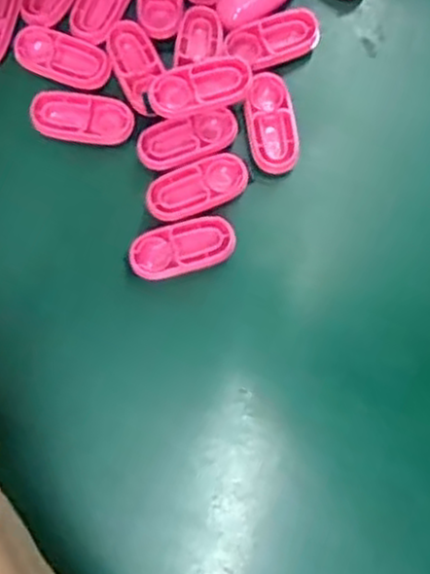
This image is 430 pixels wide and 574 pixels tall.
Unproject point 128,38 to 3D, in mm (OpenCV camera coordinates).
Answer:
(-30, -86, 247)

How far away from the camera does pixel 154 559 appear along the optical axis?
0.947ft

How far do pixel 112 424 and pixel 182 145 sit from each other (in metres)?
0.126

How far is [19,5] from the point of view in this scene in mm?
245

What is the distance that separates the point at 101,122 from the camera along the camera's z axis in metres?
0.243

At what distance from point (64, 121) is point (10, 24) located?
40 mm

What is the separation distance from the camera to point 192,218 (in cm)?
24.0

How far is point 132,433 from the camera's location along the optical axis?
311 mm

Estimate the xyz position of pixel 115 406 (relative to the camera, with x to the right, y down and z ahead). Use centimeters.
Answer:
(-4.1, 4.8, 31.2)

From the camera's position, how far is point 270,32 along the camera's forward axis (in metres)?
0.245

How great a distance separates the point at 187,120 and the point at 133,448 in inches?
5.49

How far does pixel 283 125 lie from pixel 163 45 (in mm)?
53

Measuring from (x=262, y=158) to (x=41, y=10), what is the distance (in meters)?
0.093

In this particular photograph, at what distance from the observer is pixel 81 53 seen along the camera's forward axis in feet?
0.805

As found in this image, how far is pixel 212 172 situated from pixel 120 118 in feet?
0.121

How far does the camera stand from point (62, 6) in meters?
0.246

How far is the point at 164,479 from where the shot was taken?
30.9cm

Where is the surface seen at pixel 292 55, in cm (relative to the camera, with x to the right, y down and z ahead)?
(2.7, -8.0, 24.7)
